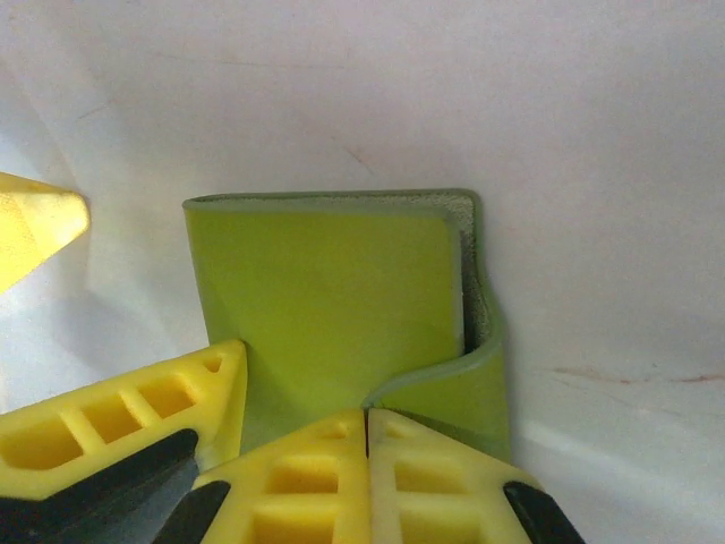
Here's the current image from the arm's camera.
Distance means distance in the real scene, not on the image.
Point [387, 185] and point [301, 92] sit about 3.0 centimeters from each other.
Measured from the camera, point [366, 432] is 8.1 centimeters away.
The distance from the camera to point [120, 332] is 17.9 centimeters.
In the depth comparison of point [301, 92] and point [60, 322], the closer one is point [301, 92].
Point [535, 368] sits 9.4 centimeters from the camera.
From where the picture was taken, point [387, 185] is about 9.9 centimeters away.
